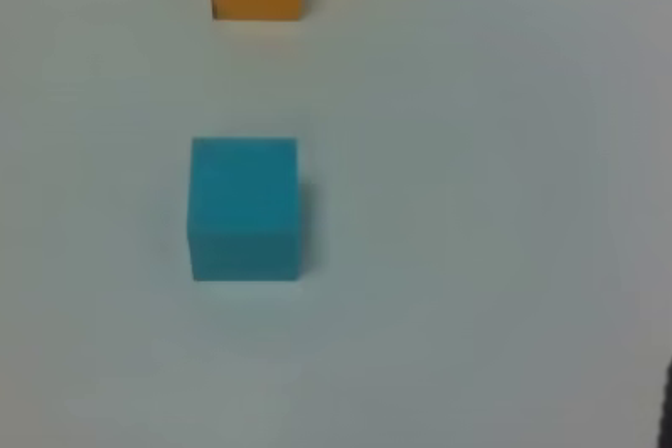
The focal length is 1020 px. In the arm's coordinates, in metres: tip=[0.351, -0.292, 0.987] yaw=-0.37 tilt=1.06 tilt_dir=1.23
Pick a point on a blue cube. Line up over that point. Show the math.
Blue cube: at (245, 209)
Spot straight below the gripper: below the picture
Error right in the picture: about -0.010 m
Error up in the picture: about 0.166 m
Picture right, in the arm's axes = (cos(yaw), sin(yaw)) = (cos(-0.37), sin(-0.37)) = (0.932, -0.362)
Picture up, in the arm's axes = (-sin(yaw), cos(yaw)) = (0.362, 0.932)
Move = error right * picture right + error up * picture up = -0.010 * (0.932, -0.362) + 0.166 * (0.362, 0.932) = (0.051, 0.158) m
Target = tip + move = (0.351, -0.292) + (0.051, 0.158) = (0.402, -0.134) m
Distance to move = sqrt(0.051^2 + 0.158^2) = 0.166 m
Lined up before moving (within 0.02 m)? 0.166 >= 0.02, so no
